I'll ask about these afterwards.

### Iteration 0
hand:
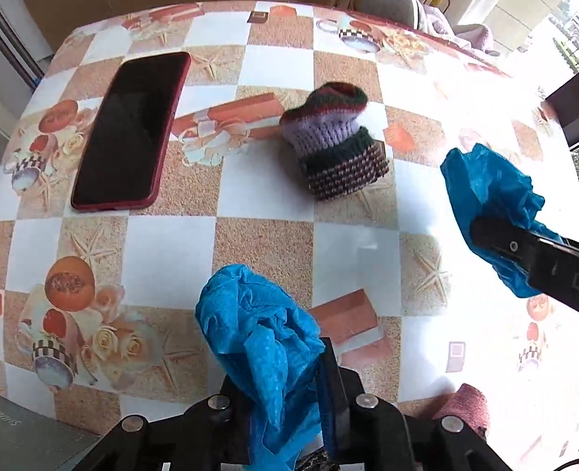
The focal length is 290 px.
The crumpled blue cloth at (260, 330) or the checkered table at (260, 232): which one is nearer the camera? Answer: Of the two, the crumpled blue cloth at (260, 330) and the checkered table at (260, 232), the one nearest the camera is the crumpled blue cloth.
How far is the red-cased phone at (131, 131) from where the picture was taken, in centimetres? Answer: The depth at the red-cased phone at (131, 131) is 21cm.
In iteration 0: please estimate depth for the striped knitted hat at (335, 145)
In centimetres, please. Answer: From the look of it, the striped knitted hat at (335, 145) is 19cm from the camera.
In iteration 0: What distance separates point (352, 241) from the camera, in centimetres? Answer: The depth of point (352, 241) is 22cm.

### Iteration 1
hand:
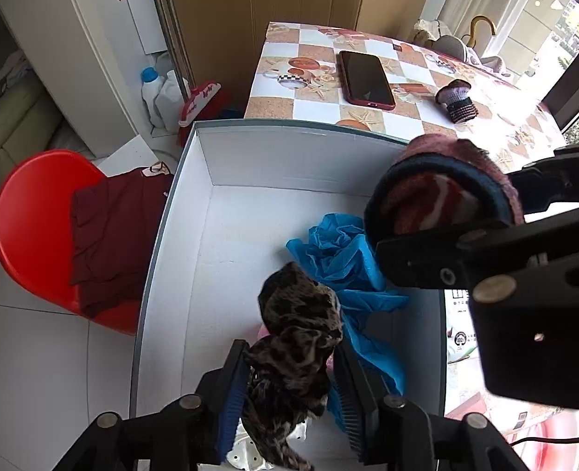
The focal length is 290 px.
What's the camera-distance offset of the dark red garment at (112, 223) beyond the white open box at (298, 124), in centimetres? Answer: Along the viewing axis, the dark red garment at (112, 223) lies beyond the white open box at (298, 124) by 31cm.
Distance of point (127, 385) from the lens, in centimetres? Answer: The image puts point (127, 385) at a depth of 69cm.
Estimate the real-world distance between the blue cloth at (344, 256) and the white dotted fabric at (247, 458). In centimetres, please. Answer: The white dotted fabric at (247, 458) lies at a distance from the blue cloth at (344, 256) of about 18cm.
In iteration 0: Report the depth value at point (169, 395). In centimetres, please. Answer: Point (169, 395) lies at roughly 17cm from the camera.

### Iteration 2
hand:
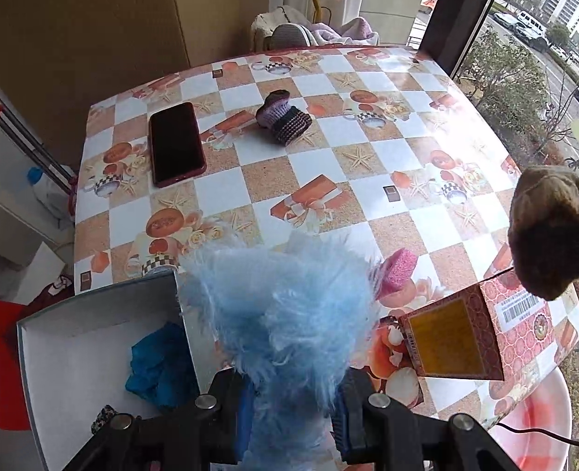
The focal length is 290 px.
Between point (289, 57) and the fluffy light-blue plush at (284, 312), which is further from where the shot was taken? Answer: In terms of distance to the camera, between the fluffy light-blue plush at (284, 312) and point (289, 57) the larger belongs to point (289, 57).
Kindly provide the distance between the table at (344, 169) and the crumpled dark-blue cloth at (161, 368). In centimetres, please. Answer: Straight-line distance, the table at (344, 169) to the crumpled dark-blue cloth at (161, 368): 33cm.

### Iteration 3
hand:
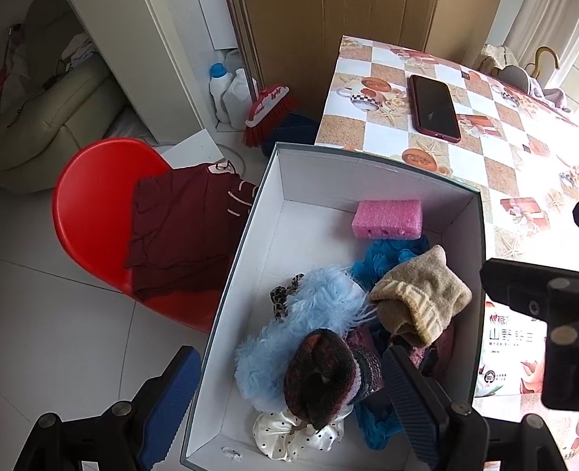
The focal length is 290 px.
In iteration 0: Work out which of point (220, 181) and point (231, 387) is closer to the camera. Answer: Point (220, 181) and point (231, 387) differ in depth, and the closer of them is point (231, 387).
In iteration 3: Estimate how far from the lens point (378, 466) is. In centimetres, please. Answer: Seen from the camera, point (378, 466) lies at a depth of 21cm.
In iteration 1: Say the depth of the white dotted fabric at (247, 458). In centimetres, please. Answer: The range from the camera to the white dotted fabric at (247, 458) is 17cm.
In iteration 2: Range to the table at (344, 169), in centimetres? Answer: The z-distance from the camera to the table at (344, 169) is 39cm.
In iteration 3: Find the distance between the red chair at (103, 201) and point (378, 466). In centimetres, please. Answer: Taking depth into account, the red chair at (103, 201) and point (378, 466) are 66cm apart.
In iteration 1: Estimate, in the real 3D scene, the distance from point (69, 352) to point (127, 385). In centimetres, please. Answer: The Euclidean distance from point (69, 352) to point (127, 385) measures 27cm.
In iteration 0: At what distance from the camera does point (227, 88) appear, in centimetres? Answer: The z-distance from the camera to point (227, 88) is 24cm.
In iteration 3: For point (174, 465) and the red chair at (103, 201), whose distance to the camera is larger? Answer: When point (174, 465) and the red chair at (103, 201) are compared by camera distance, the farther is point (174, 465).
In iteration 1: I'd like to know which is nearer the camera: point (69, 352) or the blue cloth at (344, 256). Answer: Between point (69, 352) and the blue cloth at (344, 256), the lens is nearest to the blue cloth at (344, 256).
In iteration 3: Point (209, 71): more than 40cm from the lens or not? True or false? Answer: True
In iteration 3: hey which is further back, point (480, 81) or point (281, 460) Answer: For point (480, 81) versus point (281, 460), the deeper object is point (480, 81).
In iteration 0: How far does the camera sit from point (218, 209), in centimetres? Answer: Point (218, 209) lies at roughly 21cm from the camera.
